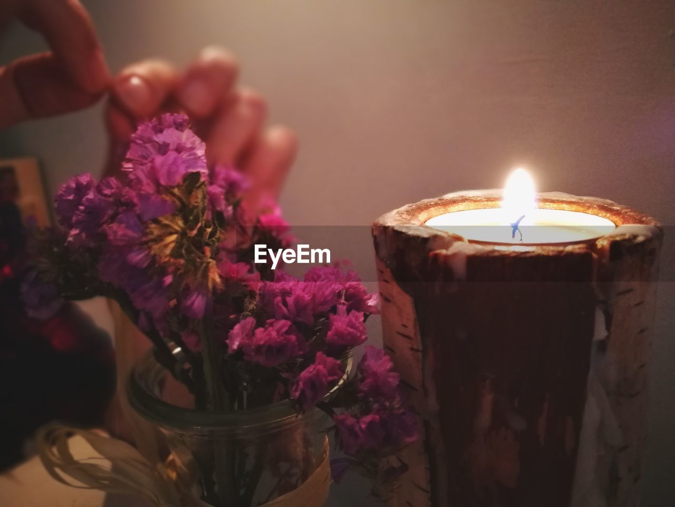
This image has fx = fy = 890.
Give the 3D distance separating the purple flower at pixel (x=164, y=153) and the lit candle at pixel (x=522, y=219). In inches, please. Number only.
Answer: 3.1
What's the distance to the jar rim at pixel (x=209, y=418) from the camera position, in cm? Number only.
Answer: 18.7
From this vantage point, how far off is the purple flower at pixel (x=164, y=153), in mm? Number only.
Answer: 174
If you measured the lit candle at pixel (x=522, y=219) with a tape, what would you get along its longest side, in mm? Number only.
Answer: 41
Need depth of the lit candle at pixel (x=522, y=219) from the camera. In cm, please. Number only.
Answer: 19.4
